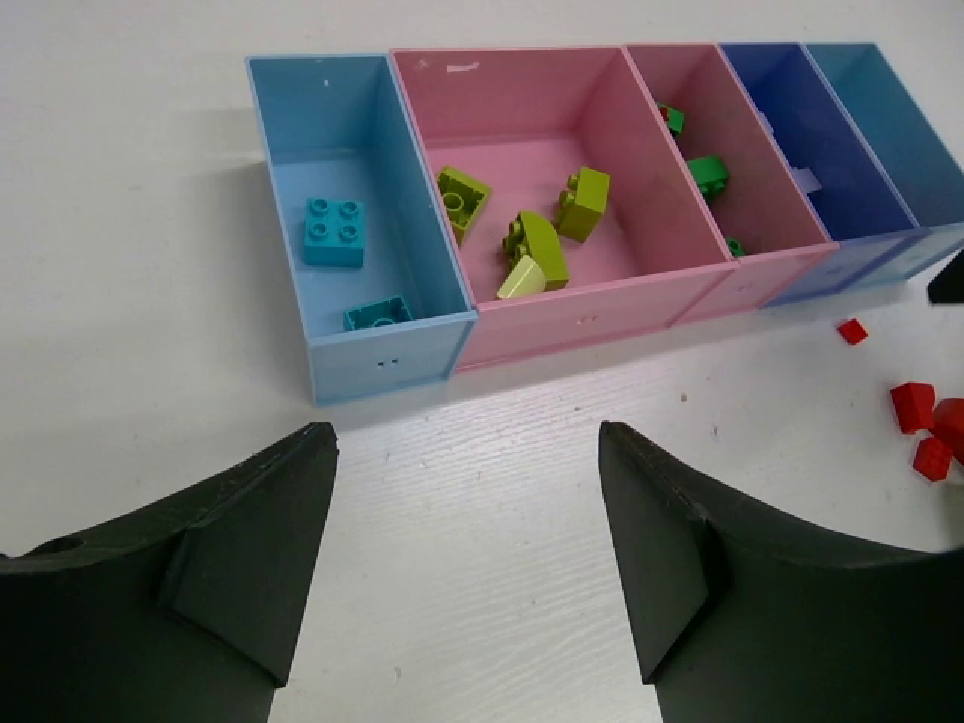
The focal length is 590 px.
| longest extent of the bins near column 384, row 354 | 177 millimeters. |
